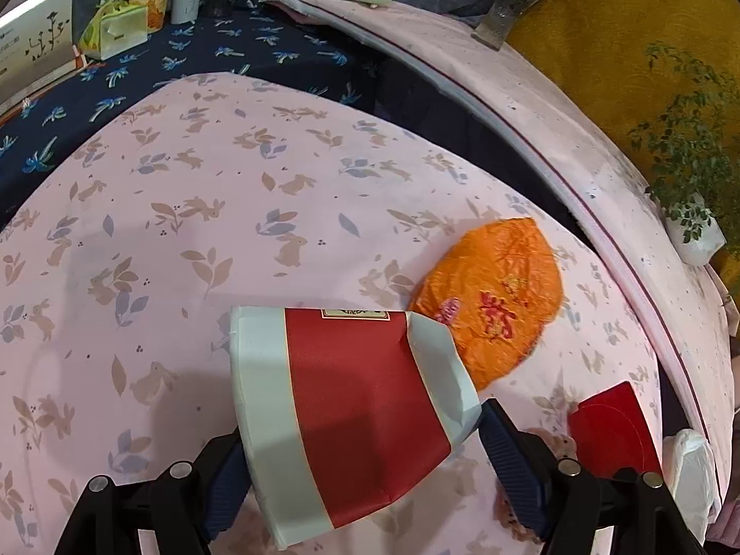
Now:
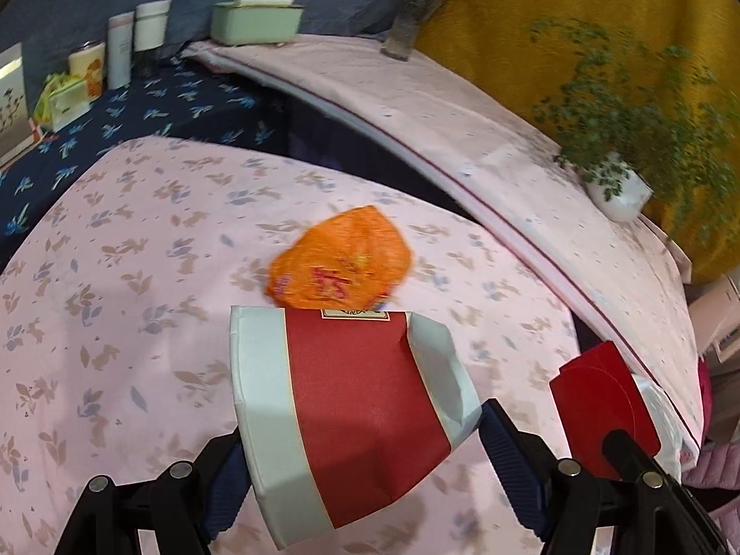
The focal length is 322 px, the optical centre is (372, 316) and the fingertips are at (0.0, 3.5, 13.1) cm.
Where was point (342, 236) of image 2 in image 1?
[497, 249]
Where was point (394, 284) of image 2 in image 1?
[546, 321]
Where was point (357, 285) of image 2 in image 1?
[521, 321]
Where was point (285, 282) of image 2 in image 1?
[452, 309]
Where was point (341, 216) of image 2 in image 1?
[497, 225]
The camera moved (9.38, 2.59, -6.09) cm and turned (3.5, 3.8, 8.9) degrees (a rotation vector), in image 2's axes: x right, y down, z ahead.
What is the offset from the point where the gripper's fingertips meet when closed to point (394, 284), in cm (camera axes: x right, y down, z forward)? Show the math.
Same point in image 1: (546, 321)
Lens distortion: too large to triangulate
Depth ≈ 28.0 cm
Right of the camera = (x - centre x) * depth / focal length = (394 - 372) * 28.0 / 322 = 1.9 cm
Down from the camera = (y - centre y) * depth / focal length = (284 - 316) * 28.0 / 322 = -2.8 cm
Offset = (right, down, depth) - fingertips = (1.9, -2.8, 28.0) - (0.0, 3.5, 13.1) = (1.9, -6.3, 14.9) cm
Would closing now pinch that exact spot? no
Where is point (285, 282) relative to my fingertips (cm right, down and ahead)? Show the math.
Same point in image 1: (452, 309)
Lens distortion: small
With the camera's turn undone = (452, 309) rotated by (-3.5, -3.8, -8.9) degrees = (429, 318)
Parallax in x = 429 - 285 = 144 px
Pixels from centre = 429 - 372 = 57 px
Depth = (focal length * move right - pixels from centre * move ahead) / parallax = (322 * 9.38 - 57 * (-6.09)) / 144 = (3020.36 - (-347.13)) / 144 = 3367.49 / 144 = 23.4 cm
Right of the camera ≈ -6.6 cm
Down from the camera ≈ -2.6 cm
Offset = (right, down, depth) - fingertips = (-6.6, -2.6, 23.4) - (0.0, 3.5, 13.1) = (-6.6, -6.1, 10.3) cm
Would closing now pinch that exact spot? no
